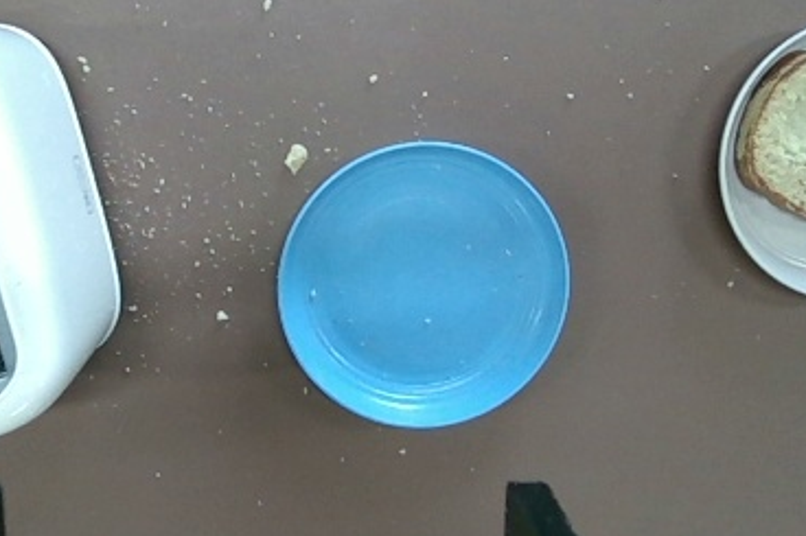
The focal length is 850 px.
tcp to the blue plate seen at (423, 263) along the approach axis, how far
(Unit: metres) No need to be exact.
roughly 0.42 m
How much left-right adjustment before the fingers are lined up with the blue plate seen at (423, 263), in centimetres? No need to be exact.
right 9 cm
